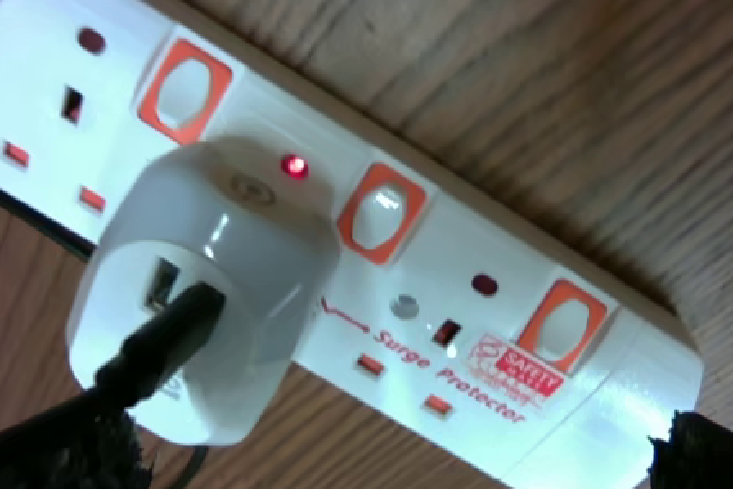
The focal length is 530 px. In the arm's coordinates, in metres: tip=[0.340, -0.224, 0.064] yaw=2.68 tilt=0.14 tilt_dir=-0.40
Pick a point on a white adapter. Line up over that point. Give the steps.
White adapter: pixel (206, 228)
Spot straight below the gripper: (436, 307)
Error right in the picture: about -0.041 m
Error up in the picture: about 0.031 m
Picture right, in the arm's axes = (cos(yaw), sin(yaw)) = (cos(2.68), sin(2.68)) = (-0.895, 0.445)
Picture up, in the arm's axes = (-sin(yaw), cos(yaw)) = (-0.445, -0.895)
Move = error right * picture right + error up * picture up = -0.041 * (-0.895, 0.445) + 0.031 * (-0.445, -0.895) = (0.023, -0.046) m
Goal = tip + move = (0.340, -0.224) + (0.023, -0.046) = (0.363, -0.270) m
Distance to move = sqrt(0.023^2 + (-0.046)^2) = 0.051 m
Lined up to begin with (within 0.02 m)? 0.051 >= 0.02, so no
